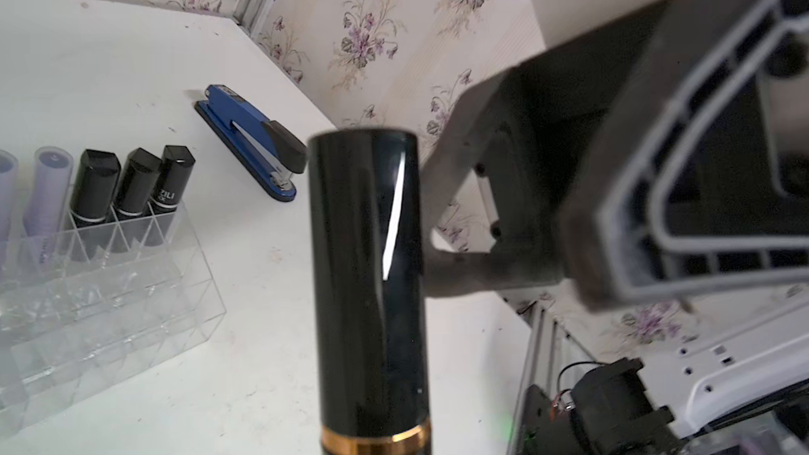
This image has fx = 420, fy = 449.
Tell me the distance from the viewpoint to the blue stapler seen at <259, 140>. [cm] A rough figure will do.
48 cm
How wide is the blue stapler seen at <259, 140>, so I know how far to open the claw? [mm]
61 mm
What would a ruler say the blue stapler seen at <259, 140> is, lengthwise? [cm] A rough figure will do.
14 cm
